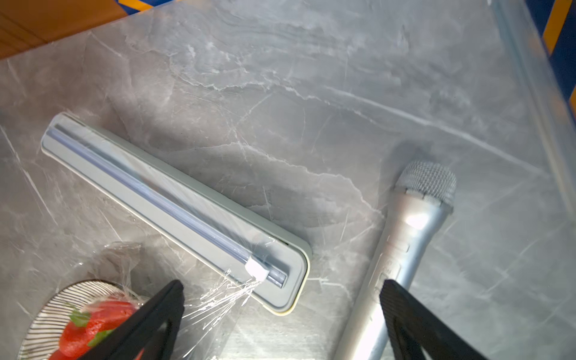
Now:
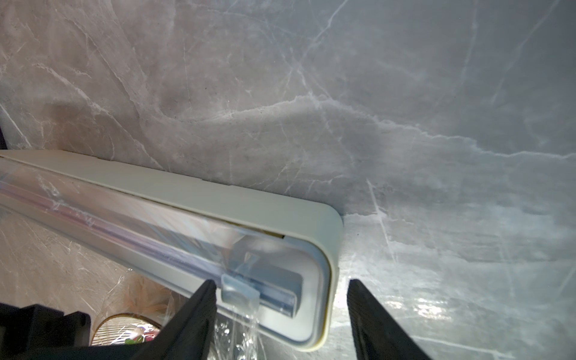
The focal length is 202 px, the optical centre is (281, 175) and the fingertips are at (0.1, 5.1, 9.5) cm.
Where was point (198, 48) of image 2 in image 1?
[181, 112]
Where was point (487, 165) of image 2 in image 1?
[311, 179]
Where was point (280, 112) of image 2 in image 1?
[222, 149]
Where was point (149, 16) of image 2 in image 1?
[154, 91]
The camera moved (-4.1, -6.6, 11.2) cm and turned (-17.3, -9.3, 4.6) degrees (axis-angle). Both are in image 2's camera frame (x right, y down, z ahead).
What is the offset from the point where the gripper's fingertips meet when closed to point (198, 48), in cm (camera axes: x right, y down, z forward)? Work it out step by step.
Same point in image 1: (181, 112)
Lens distortion: small
Corrected for the turn = (181, 112) rotated by (17.3, 9.3, -4.6) degrees = (201, 52)
Parallax in y = 52 − 48 = 4 px, too small to triangulate
Depth by eye ≈ 16.8 cm
Right of the camera ≈ -6.9 cm
Down from the camera ≈ -9.9 cm
From the fingertips = (right, down, depth) − fingertips = (-6.9, -9.9, 16.8) − (0.1, 5.1, 9.5) = (-7.0, -15.0, 7.3) cm
Is that point where the fingertips would close? no
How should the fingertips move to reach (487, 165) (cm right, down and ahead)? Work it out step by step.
Same point in image 1: (311, 179)
Lens distortion: small
Corrected for the turn = (311, 179) rotated by (17.3, 9.3, -4.6) degrees = (346, 111)
Parallax in x = 346 − 487 = -141 px
Pixels from centre = 346 − 281 = 65 px
Depth = (focal length × move right − pixels from centre × move ahead) / parallax = (202 × (-4.1) − 65 × 11.2) / (-141) = (-828.2 − 728) / (-141) = -1556.2 / (-141) = 11.0 cm
Right of the camera = (x − centre x) × depth / focal length = (487 − 281) × 11.0 / 202 = 11.2 cm
Down from the camera = (y − centre y) × depth / focal length = (165 − 175) × 11.0 / 202 = -0.5 cm
From the fingertips = (right, down, depth) − fingertips = (11.2, -0.5, 11.0) − (0.1, 5.1, 9.5) = (11.1, -5.6, 1.5) cm
Is that point where the fingertips would close? no
